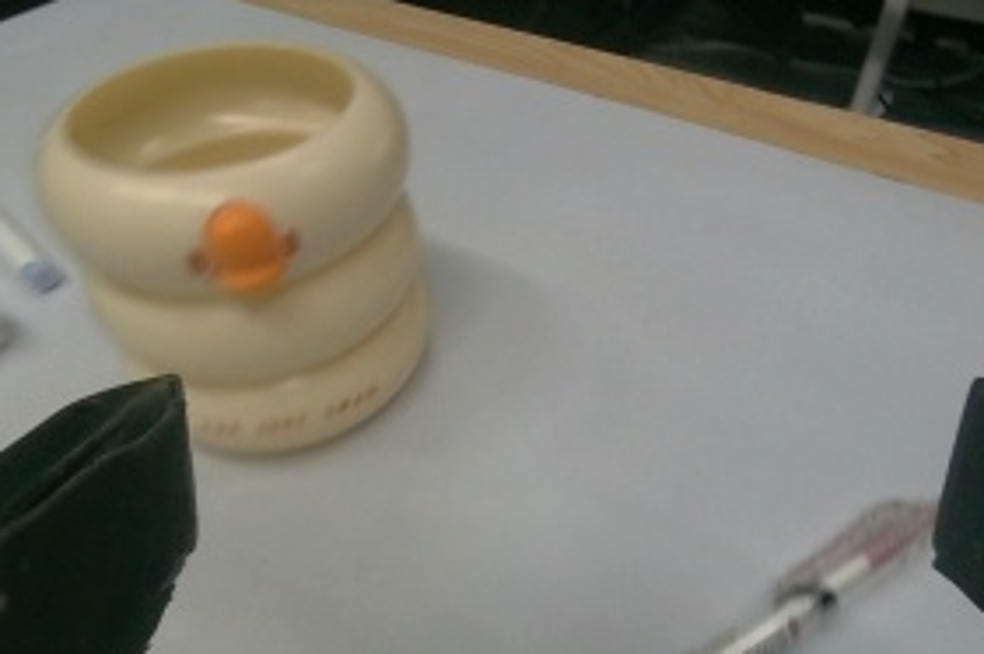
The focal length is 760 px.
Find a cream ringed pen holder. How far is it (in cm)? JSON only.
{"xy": [204, 218], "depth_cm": 18.0}
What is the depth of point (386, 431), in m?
0.253
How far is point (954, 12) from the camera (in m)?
1.406
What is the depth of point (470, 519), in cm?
22.8
